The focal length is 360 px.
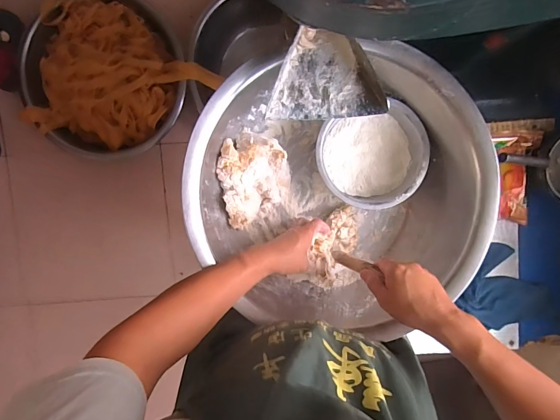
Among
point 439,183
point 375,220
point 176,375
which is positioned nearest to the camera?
point 176,375

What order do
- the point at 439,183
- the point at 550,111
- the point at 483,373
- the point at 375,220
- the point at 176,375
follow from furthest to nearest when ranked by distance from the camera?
the point at 550,111 → the point at 375,220 → the point at 439,183 → the point at 176,375 → the point at 483,373

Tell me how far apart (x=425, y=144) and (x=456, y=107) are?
0.267 ft

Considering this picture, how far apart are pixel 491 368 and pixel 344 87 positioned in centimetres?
38.7

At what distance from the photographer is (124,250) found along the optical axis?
1486 millimetres

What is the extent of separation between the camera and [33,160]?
4.320ft

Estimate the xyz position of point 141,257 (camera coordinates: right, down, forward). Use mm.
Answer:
(-584, 200, 1493)

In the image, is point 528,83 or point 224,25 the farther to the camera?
point 224,25

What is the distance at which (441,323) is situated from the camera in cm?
42.9

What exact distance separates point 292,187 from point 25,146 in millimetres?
1173

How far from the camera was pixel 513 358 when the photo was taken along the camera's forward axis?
1.277ft

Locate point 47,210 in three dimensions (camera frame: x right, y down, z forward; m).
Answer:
(-0.911, 0.003, 1.381)

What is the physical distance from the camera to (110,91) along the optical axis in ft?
3.689

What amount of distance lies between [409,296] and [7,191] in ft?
4.950

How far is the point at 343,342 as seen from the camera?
1.343 ft

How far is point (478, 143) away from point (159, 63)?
104.0 centimetres

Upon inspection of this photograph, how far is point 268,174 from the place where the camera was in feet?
2.069

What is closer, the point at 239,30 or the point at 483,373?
the point at 483,373

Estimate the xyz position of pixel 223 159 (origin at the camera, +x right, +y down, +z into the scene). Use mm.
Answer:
(-93, -83, 588)

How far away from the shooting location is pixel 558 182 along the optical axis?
2.901 ft

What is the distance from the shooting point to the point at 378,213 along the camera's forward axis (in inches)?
27.12

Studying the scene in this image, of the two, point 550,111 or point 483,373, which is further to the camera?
point 550,111

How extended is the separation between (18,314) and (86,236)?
1.292ft
